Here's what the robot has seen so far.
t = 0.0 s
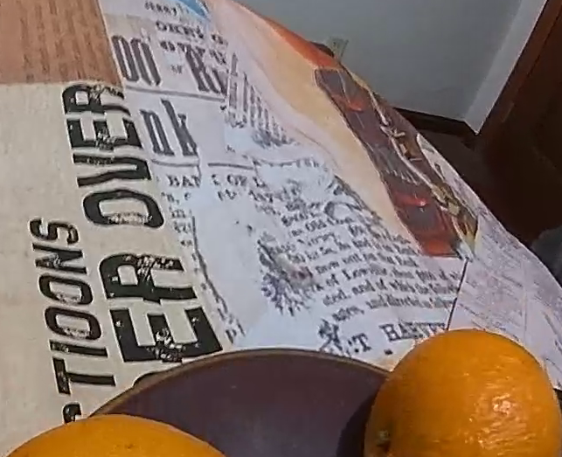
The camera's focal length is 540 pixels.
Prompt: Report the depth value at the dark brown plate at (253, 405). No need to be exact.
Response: Its depth is about 16cm.

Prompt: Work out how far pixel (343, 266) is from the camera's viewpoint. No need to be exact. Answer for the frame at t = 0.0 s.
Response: It's about 27cm away.

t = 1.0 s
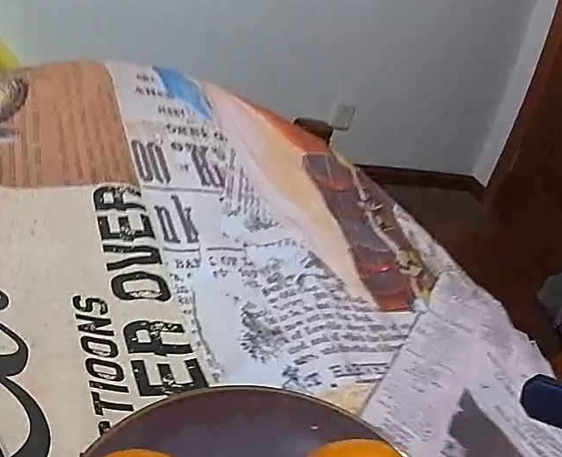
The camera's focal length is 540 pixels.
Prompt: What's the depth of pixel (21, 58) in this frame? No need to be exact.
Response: Around 121cm.

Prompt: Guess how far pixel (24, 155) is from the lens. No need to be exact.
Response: Its depth is about 41cm.

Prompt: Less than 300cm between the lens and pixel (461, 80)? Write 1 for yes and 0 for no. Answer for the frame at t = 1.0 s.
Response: 1

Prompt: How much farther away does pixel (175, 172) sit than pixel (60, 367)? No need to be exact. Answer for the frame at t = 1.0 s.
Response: My estimate is 21cm.

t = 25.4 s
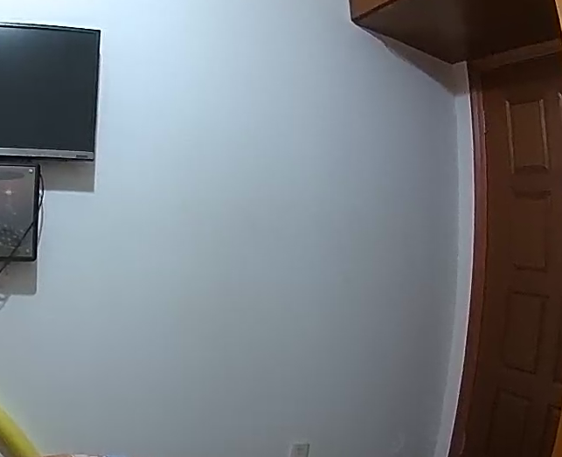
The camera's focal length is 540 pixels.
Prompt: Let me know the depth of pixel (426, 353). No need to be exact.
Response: It's 240cm away.

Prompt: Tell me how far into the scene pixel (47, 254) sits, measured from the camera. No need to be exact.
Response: The depth is 152cm.

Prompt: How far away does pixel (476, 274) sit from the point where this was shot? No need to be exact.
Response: Around 241cm.

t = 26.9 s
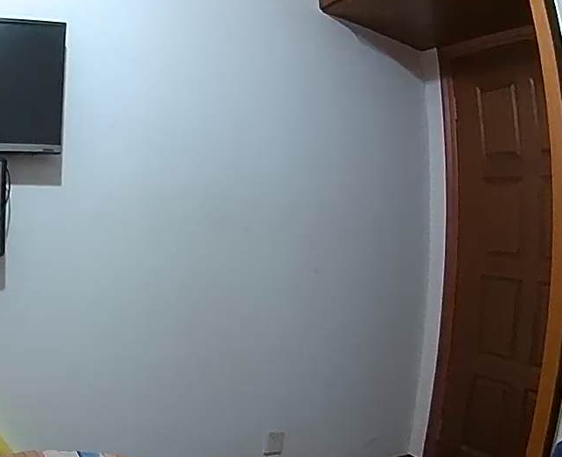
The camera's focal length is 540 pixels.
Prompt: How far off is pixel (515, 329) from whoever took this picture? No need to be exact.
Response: Depth: 212cm.

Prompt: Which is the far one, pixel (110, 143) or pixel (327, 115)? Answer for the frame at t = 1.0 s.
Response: That would be pixel (327, 115).

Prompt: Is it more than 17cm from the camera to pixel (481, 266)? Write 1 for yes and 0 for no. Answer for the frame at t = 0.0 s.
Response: 1

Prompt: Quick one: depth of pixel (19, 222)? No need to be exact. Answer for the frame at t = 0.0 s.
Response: The camera is 22cm from pixel (19, 222).

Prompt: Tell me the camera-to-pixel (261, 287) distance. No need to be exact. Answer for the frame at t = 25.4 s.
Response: 192cm or so.

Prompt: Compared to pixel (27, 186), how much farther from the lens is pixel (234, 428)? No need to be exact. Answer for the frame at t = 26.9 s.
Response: Estimated 40cm.

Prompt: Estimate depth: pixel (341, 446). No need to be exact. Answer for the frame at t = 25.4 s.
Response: About 213cm.

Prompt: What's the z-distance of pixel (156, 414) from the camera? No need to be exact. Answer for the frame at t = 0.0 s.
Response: 14cm, roughly.

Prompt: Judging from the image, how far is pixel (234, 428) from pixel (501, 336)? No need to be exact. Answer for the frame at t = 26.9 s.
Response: 121cm or so.

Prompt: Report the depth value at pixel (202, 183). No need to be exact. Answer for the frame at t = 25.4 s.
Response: Approximately 182cm.

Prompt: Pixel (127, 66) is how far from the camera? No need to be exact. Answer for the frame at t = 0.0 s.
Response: Depth: 36cm.

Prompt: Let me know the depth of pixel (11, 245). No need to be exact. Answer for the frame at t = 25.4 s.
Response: Pixel (11, 245) sits about 140cm away.

